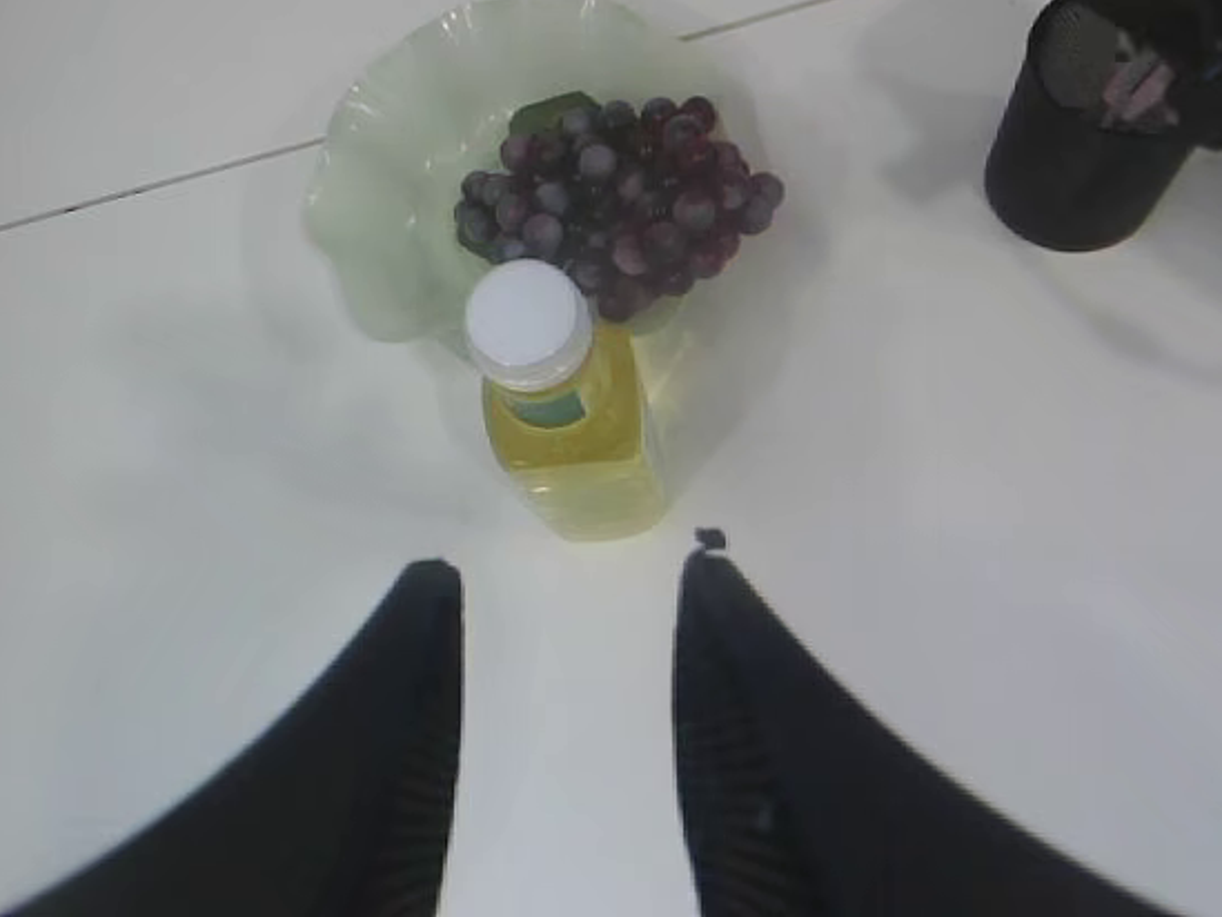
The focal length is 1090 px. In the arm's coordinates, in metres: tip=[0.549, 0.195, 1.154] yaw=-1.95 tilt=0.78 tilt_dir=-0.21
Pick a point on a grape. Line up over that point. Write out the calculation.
Grape: pixel (597, 159)
Going straight down, the gripper lands at: (705, 779)
Gap right in the picture ≈ -0.034 m
Gap up in the picture ≈ 0.269 m
Picture right, in the arm's axes = (cos(yaw), sin(yaw)) = (cos(-1.95), sin(-1.95)) = (-0.370, -0.929)
Picture up, in the arm's axes = (-sin(yaw), cos(yaw)) = (0.929, -0.370)
Move = gap right × picture right + gap up × picture up = -0.034 × (-0.370, -0.929) + 0.269 × (0.929, -0.370) = (0.262, -0.068) m
Target = tip + move = (0.549, 0.195) + (0.262, -0.068) = (0.811, 0.127) m
Length of the move = √(0.262² + (-0.068)²) = 0.271 m
Lined up already (within 0.02 m)? 0.271 ≥ 0.02, so no
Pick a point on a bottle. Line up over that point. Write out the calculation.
Bottle: pixel (562, 392)
Going straight down, the gripper lands at: (705, 779)
Gap right in the picture ≈ -0.036 m
Gap up in the picture ≈ 0.117 m
Picture right, in the arm's axes = (cos(yaw), sin(yaw)) = (cos(-1.95), sin(-1.95)) = (-0.370, -0.929)
Picture up, in the arm's axes = (-sin(yaw), cos(yaw)) = (0.929, -0.370)
Move = gap right × picture right + gap up × picture up = -0.036 × (-0.370, -0.929) + 0.117 × (0.929, -0.370) = (0.122, -0.010) m
Target = tip + move = (0.549, 0.195) + (0.122, -0.010) = (0.671, 0.185) m
Length of the move = √(0.122² + (-0.010)²) = 0.122 m
Lined up already (within 0.02 m)? 0.122 ≥ 0.02, so no
